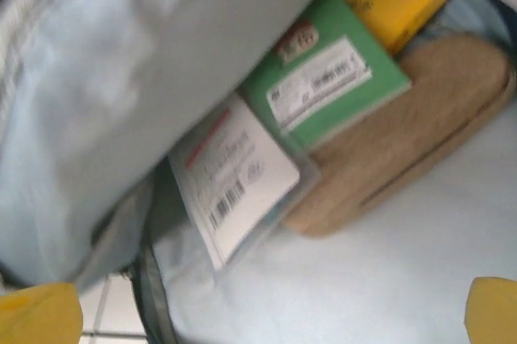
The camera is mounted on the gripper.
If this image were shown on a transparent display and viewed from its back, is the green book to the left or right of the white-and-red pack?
left

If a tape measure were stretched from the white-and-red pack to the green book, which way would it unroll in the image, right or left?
right

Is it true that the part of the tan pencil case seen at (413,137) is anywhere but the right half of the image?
no

